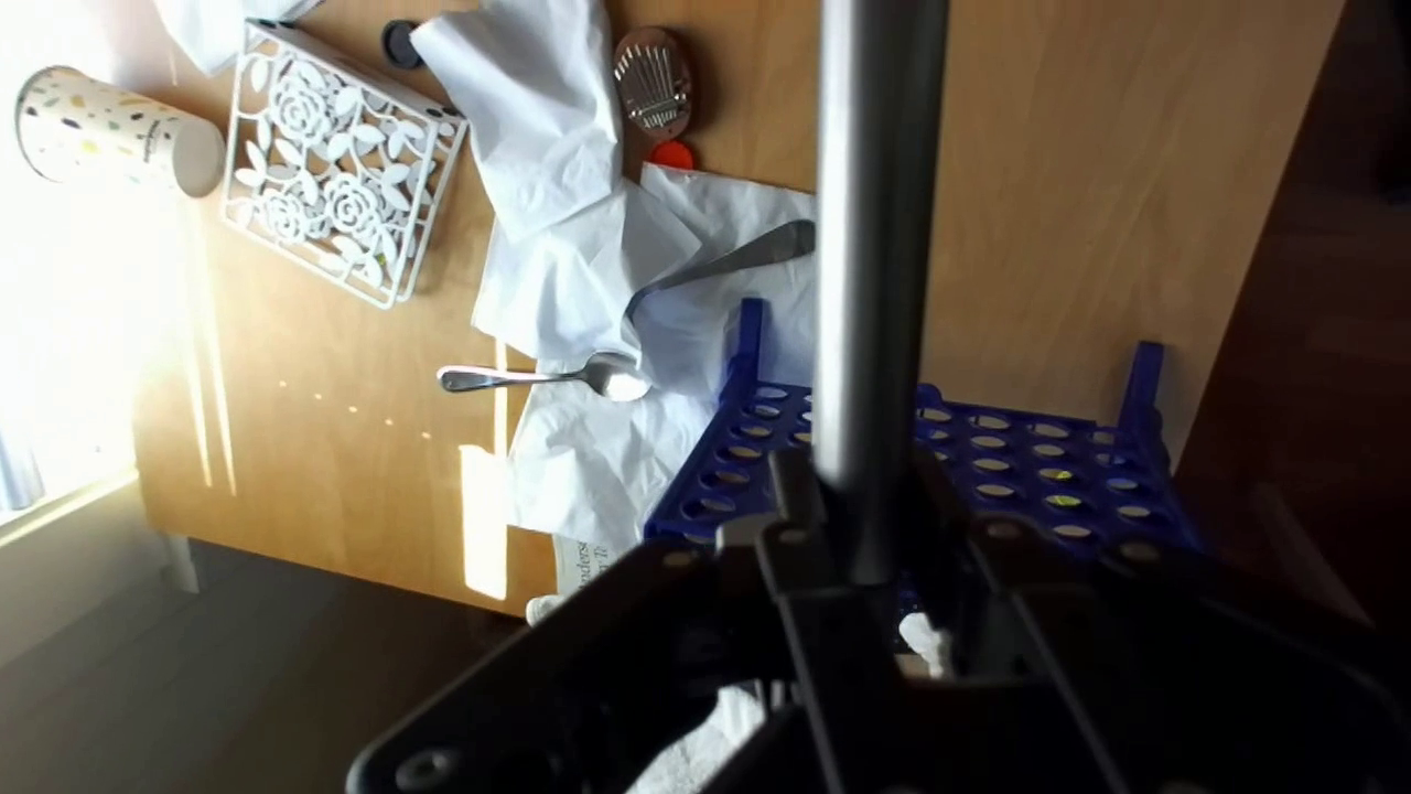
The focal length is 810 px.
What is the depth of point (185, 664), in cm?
94.1
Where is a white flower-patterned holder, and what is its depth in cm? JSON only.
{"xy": [349, 206], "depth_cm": 59.7}
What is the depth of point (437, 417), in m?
0.690
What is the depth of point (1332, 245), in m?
1.141
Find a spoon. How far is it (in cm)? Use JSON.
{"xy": [607, 378], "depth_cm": 62.0}
